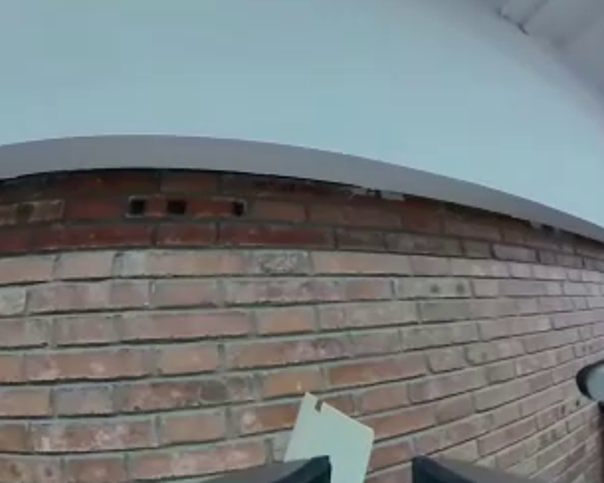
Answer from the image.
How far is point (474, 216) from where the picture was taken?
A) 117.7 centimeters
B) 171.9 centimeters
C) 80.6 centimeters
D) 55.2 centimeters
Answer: C)
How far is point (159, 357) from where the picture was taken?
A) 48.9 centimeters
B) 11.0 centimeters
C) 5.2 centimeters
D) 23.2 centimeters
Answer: A)
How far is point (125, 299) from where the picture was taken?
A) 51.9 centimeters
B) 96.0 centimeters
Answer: A)
